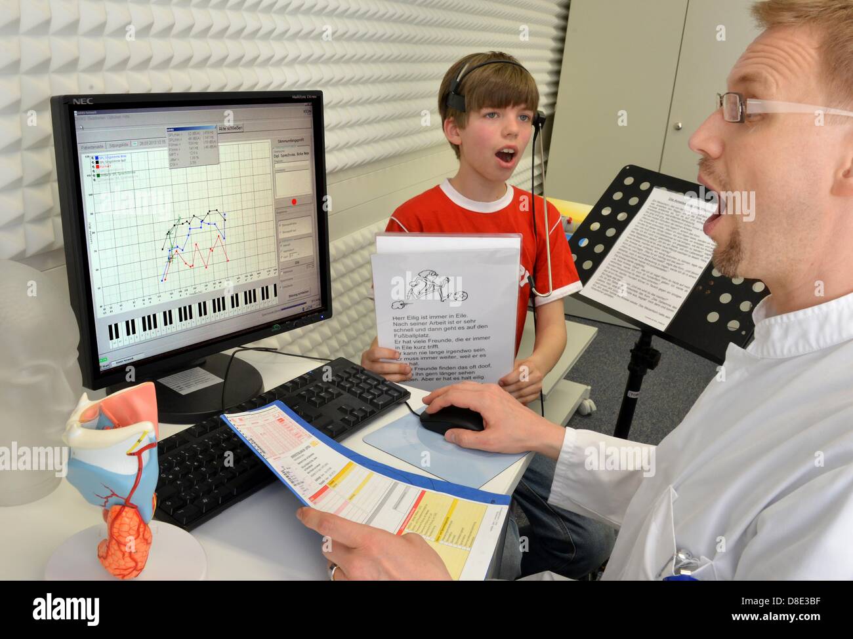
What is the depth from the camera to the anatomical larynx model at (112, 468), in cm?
62.8
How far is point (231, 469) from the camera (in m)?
0.872
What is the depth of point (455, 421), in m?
1.032
